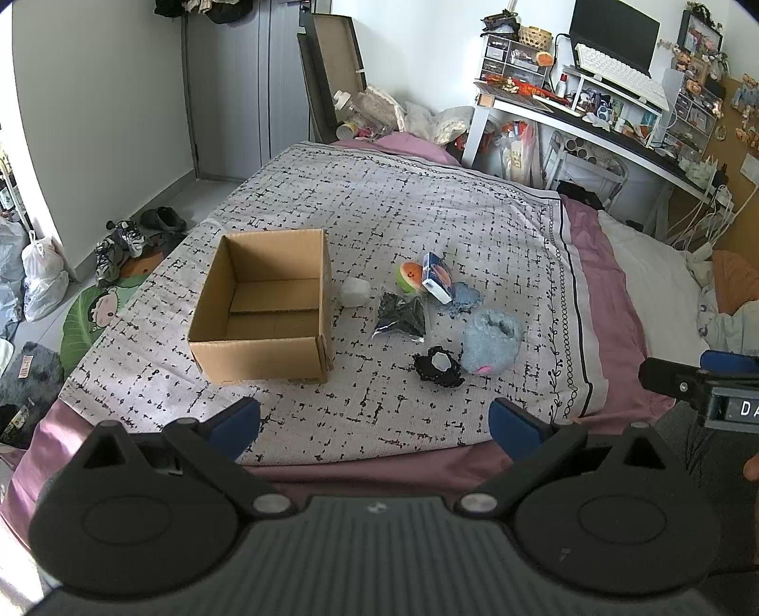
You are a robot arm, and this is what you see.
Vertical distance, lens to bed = 374 millimeters
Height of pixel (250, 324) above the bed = 0 millimeters
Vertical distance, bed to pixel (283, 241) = 72 millimeters
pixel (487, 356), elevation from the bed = 48 millimeters
